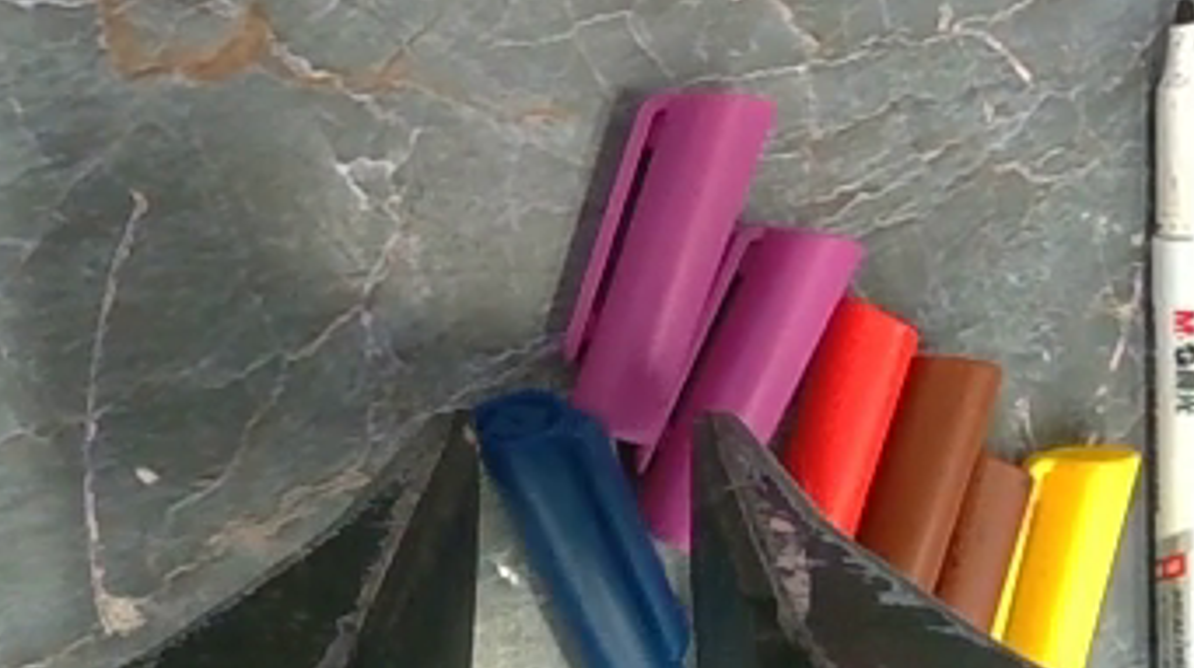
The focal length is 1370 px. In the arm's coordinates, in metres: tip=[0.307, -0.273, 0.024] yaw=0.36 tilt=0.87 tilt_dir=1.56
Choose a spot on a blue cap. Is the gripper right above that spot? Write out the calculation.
Blue cap: at (600, 585)
Spot straight below the gripper: (578, 441)
Offset right in the image ≈ 0.003 m
Offset up in the image ≈ -0.017 m
Image right, in the arm's axes = (cos(yaw), sin(yaw)) = (cos(0.36), sin(0.36)) = (0.936, 0.352)
Image up, in the arm's axes = (-sin(yaw), cos(yaw)) = (-0.352, 0.936)
Move = offset right × image right + offset up × image up = 0.003 × (0.936, 0.352) + (-0.017) × (-0.352, 0.936) = (0.009, -0.015) m
New position = tip + move = (0.307, -0.273) + (0.009, -0.015) = (0.316, -0.288) m
Distance to move = √(0.009² + (-0.015)²) = 0.017 m
Lined up (within 0.02 m)? 0.017 < 0.02, so yes
